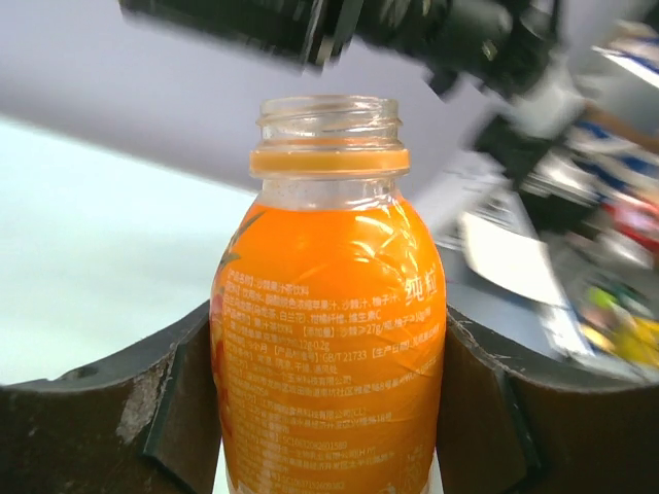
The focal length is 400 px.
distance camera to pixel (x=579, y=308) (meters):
2.29
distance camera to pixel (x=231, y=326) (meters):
0.09
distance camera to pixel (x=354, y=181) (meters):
0.09
